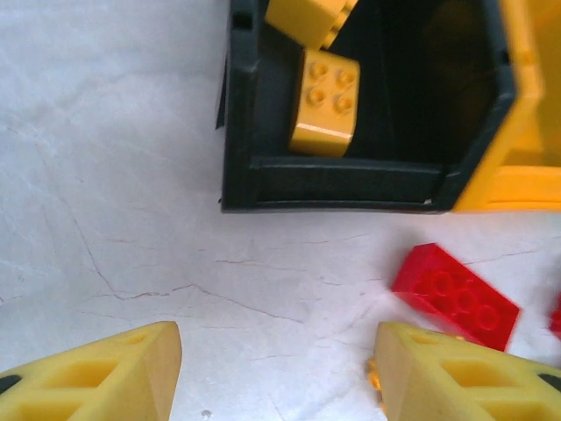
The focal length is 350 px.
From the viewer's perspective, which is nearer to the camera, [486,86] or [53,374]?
[53,374]

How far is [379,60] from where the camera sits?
0.223m

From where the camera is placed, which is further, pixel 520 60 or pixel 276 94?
pixel 276 94

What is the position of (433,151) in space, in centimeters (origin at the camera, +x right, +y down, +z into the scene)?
(8.3, -3.2, 17.9)

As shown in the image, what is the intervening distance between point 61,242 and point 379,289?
0.543 ft

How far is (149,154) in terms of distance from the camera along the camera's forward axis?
17.9 centimetres

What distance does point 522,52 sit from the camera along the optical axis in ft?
0.480

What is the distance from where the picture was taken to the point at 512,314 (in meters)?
0.186

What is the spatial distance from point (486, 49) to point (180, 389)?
0.675ft

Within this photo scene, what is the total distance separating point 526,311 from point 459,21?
0.178m

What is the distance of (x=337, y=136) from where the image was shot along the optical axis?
183mm

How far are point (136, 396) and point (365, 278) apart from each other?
0.492ft

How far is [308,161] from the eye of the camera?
0.490 feet

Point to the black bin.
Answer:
(342, 180)

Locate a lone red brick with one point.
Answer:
(456, 296)

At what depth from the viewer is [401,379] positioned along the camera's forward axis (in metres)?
0.075

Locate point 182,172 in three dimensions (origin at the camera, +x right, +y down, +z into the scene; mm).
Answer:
(-49, -21, 182)

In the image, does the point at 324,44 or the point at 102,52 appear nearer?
the point at 102,52

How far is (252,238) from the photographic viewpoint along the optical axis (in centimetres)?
18.3
